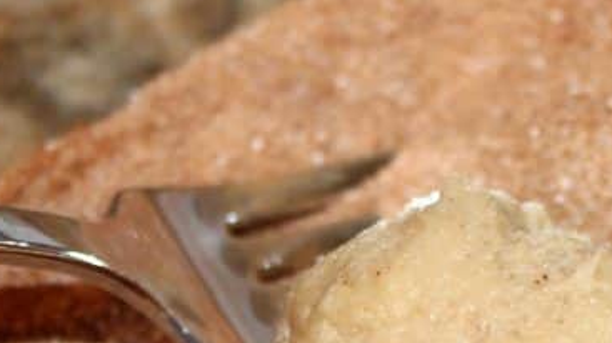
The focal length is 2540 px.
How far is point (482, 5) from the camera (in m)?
0.249
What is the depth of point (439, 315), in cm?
20.6
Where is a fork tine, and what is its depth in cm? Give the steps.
Position in the image: (287, 192)
Edge pixels: (209, 213), (389, 164)
Size in the image = sqrt((389 - 209)^2 + (213 - 164)^2) = 187 px
Actual size: about 1.7 cm
Depth = focal length * actual size / size in the image = 2540 * 1.7 / 187 = 23.1 cm
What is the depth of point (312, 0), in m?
0.251
